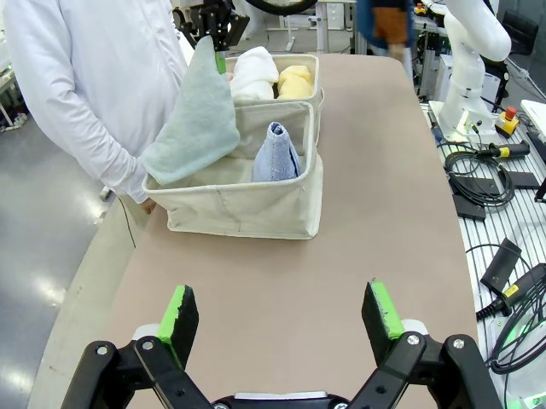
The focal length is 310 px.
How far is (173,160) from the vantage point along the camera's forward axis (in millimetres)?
496

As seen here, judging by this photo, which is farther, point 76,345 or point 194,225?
point 76,345

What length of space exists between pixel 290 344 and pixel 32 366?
171.6 centimetres

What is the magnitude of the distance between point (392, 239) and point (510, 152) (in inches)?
25.70

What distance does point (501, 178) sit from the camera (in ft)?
2.40

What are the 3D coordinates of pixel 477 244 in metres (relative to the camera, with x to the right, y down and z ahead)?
(0.493, 0.088, 0.626)

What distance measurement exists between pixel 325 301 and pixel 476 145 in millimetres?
769

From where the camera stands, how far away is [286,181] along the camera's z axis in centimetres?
41.7

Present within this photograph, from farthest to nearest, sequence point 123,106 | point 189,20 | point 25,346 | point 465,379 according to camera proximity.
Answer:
point 25,346 > point 123,106 > point 189,20 > point 465,379

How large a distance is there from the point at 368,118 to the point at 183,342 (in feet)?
2.38

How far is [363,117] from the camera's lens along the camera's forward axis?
0.73 meters

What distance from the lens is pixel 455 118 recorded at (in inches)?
33.39

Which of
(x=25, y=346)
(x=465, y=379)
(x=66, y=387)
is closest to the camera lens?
(x=465, y=379)

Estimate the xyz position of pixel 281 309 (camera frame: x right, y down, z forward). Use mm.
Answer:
(14, 152, 444)

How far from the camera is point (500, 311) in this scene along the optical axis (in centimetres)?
50.0

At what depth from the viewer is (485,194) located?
691mm

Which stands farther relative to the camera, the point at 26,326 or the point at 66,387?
the point at 26,326

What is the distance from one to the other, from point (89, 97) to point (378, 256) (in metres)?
0.66

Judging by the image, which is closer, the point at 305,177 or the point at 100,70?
the point at 305,177

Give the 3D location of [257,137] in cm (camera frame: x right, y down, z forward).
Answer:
(-2.9, -14.3, 62.0)

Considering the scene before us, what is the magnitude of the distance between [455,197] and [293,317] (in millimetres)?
550

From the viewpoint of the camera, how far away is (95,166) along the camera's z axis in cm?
59.0

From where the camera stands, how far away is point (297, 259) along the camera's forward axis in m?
0.50
